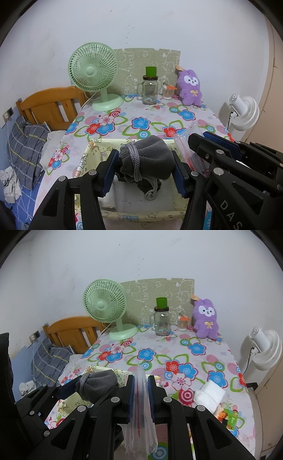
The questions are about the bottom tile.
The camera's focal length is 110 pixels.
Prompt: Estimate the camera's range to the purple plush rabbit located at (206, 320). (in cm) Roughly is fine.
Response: 44

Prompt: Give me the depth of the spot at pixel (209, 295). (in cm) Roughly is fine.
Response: 46

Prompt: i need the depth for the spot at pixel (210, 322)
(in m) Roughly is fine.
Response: 0.44

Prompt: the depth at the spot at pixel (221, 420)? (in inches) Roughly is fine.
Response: 6

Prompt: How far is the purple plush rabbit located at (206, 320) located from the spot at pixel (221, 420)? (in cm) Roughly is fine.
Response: 44

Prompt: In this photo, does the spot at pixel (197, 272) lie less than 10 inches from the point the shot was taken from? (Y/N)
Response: N.

